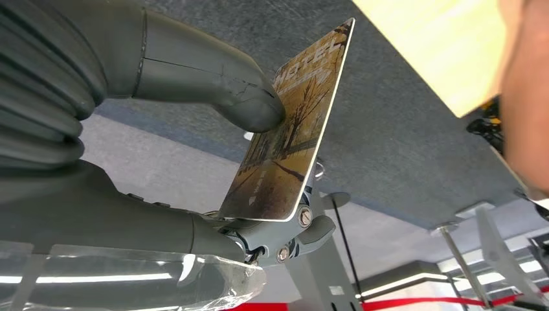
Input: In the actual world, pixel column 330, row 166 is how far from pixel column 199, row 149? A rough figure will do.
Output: 89 centimeters
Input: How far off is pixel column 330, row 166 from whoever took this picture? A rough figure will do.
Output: 193 centimeters
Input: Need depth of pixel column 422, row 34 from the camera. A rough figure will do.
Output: 33 centimeters
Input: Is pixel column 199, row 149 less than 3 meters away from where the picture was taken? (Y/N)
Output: Y
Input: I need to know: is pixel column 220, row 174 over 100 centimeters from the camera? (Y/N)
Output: Y
